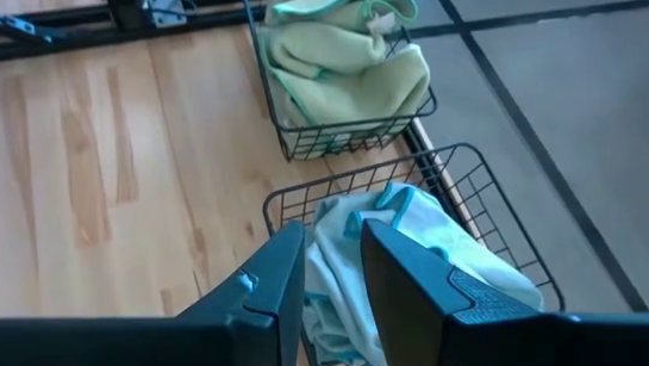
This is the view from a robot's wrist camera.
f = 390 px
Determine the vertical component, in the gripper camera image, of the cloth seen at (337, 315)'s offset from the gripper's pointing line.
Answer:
21.0 cm down
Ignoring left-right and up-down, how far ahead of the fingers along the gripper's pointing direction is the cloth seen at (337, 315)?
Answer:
roughly 21.7 cm
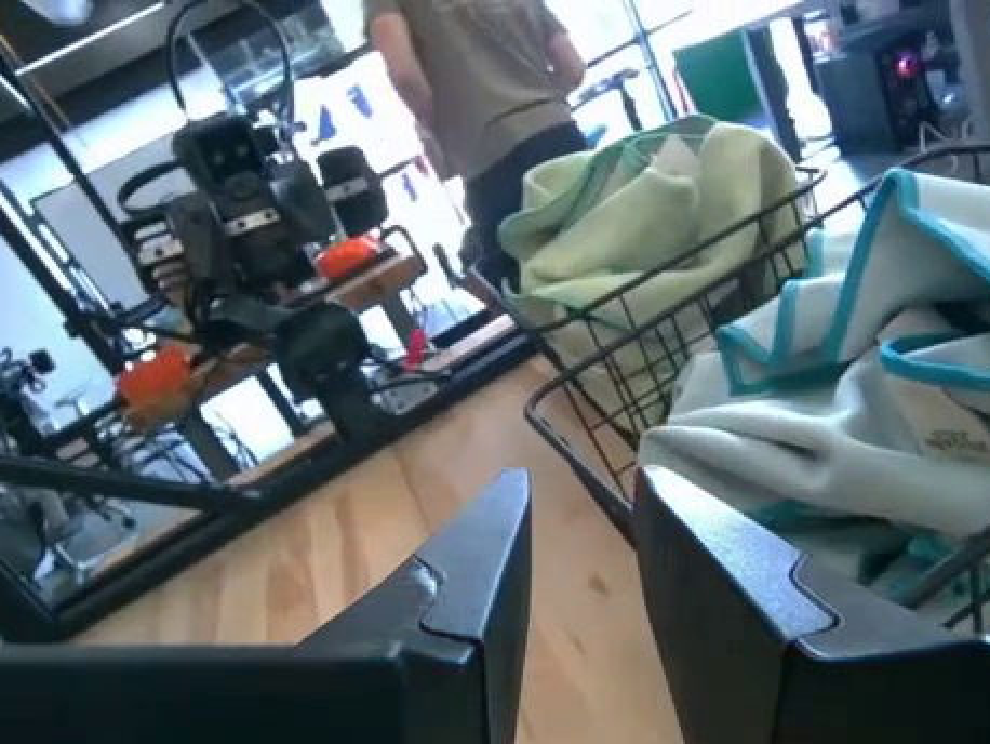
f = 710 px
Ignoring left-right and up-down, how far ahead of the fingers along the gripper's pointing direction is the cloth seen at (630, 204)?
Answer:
roughly 43.4 cm
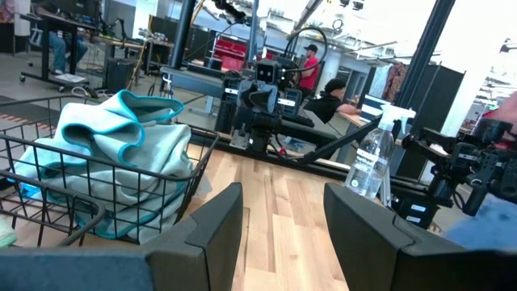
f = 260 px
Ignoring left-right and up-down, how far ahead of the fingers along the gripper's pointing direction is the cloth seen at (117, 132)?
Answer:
roughly 23.8 cm
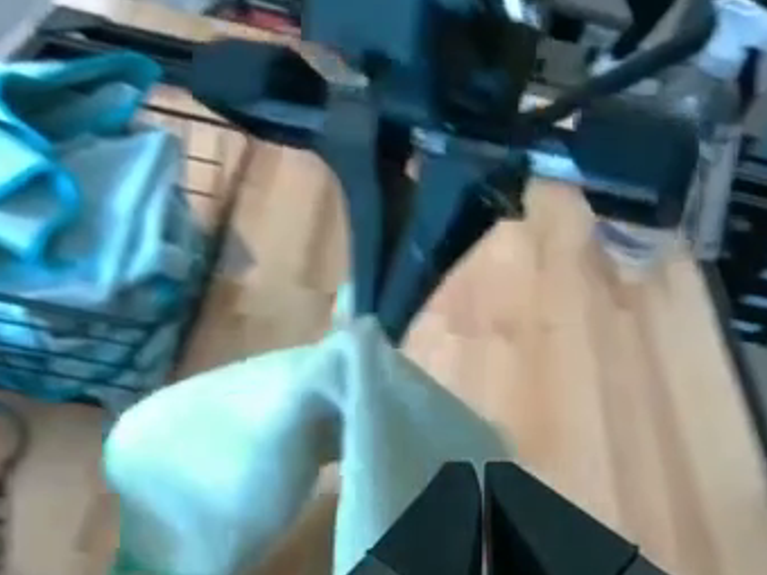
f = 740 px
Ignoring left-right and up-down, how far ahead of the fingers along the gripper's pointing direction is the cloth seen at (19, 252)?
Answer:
roughly 32.8 cm
